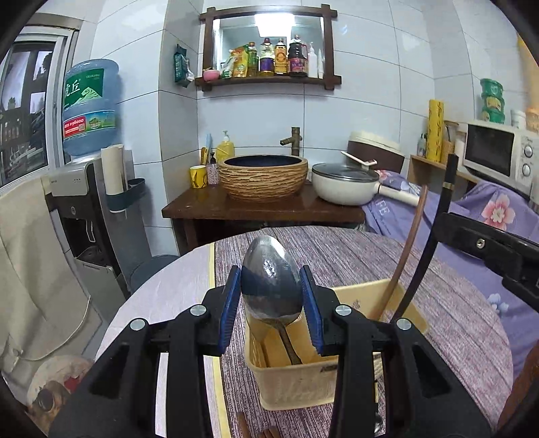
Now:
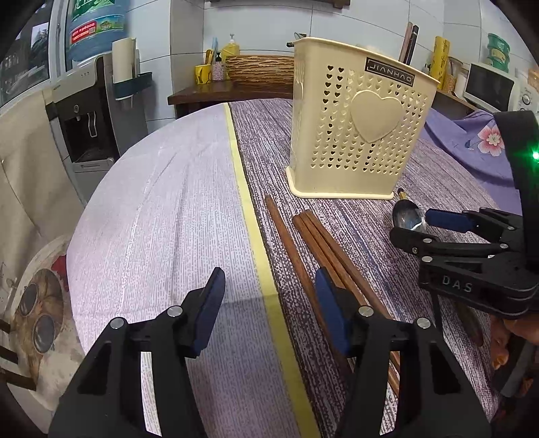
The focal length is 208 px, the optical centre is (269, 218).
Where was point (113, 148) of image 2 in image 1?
[111, 259]
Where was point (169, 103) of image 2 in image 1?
[164, 216]
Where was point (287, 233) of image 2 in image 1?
out of view
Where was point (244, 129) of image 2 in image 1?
hidden
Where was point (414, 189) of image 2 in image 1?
hidden
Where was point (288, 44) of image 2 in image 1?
[281, 142]
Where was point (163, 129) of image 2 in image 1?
[149, 287]
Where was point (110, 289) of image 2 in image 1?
out of view
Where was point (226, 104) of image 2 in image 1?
[212, 251]
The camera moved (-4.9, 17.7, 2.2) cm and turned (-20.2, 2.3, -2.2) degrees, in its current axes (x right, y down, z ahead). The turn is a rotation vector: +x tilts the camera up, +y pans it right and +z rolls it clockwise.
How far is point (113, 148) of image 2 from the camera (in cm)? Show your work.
In image 1: (111, 259)
Lens distortion: too large to triangulate
Estimated depth ≈ 59.1 cm
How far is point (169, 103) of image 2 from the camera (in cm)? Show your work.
In image 1: (164, 216)
Lens distortion: too large to triangulate
Estimated depth ≈ 66.3 cm
